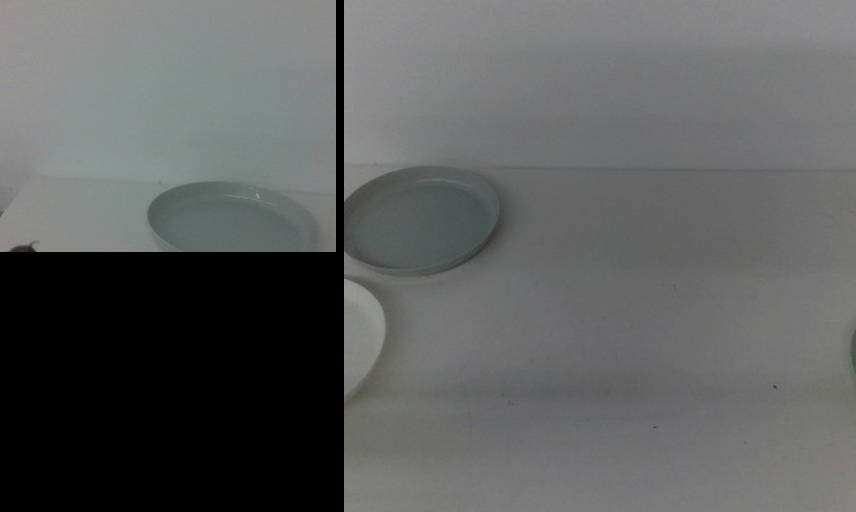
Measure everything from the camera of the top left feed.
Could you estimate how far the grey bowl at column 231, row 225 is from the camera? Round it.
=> 55cm.
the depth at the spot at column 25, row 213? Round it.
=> 57cm.
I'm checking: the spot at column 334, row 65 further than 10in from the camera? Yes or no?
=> Yes.
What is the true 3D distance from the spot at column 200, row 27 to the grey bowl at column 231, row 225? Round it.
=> 23cm.
